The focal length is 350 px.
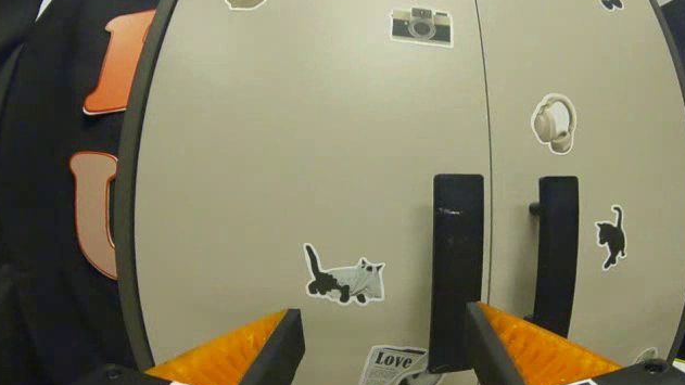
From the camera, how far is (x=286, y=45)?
225 mm

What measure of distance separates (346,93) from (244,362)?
188 millimetres

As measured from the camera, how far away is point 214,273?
0.214 meters

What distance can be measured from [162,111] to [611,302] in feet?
1.263

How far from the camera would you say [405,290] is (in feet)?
0.701

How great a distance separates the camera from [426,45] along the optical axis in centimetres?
22.5

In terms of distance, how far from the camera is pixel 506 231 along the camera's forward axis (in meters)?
0.214

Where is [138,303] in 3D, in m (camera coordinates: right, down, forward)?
(-0.148, 0.094, 0.209)

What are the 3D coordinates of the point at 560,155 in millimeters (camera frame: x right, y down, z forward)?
(158, -27, 216)

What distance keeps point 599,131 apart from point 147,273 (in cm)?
36.1

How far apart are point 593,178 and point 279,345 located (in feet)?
0.805

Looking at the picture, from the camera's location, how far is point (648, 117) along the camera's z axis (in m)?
0.217

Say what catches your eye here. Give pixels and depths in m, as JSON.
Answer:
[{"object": "shoe cabinet", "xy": [299, 114], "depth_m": 0.221}]

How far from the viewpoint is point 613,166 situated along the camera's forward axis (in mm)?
215

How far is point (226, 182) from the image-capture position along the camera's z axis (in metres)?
0.218
